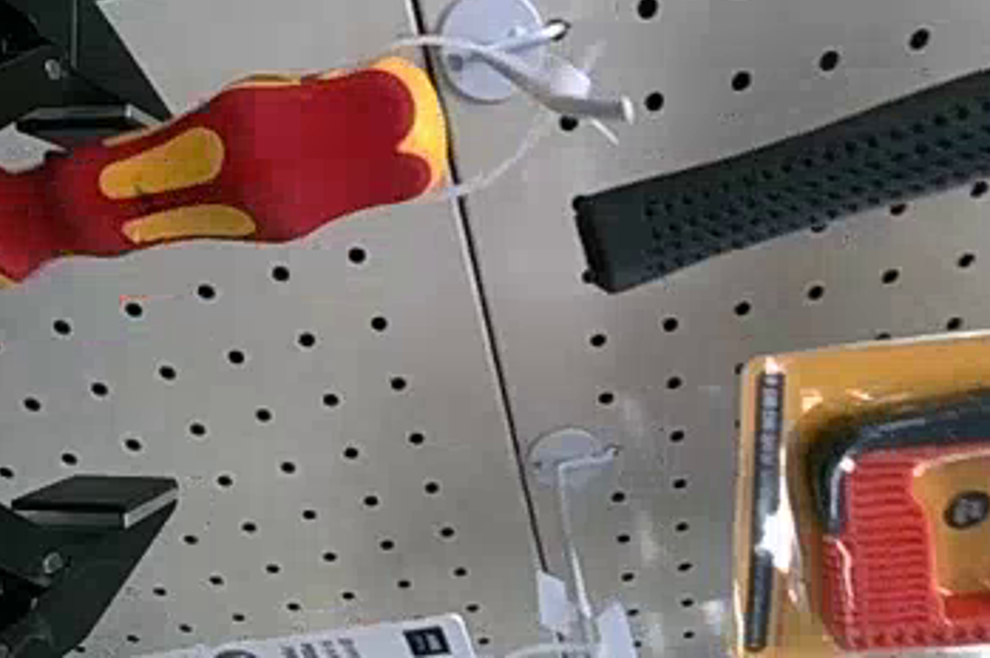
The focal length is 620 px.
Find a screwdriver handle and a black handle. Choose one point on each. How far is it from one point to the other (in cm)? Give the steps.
Screwdriver handle: pixel (330, 140), depth ≈ 11.2 cm
Black handle: pixel (809, 171), depth ≈ 13.4 cm
Gap in the image plane ≈ 10.1 cm
Depth gap = 13.4 - 11.2 = 2.2 cm
Total distance = sqrt(gap in the image plane^2 + depth gap^2) = sqrt(10.1^2 + 2.2^2) = 10.3 cm
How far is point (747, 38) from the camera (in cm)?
19.7
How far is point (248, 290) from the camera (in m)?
0.229
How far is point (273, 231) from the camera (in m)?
0.118
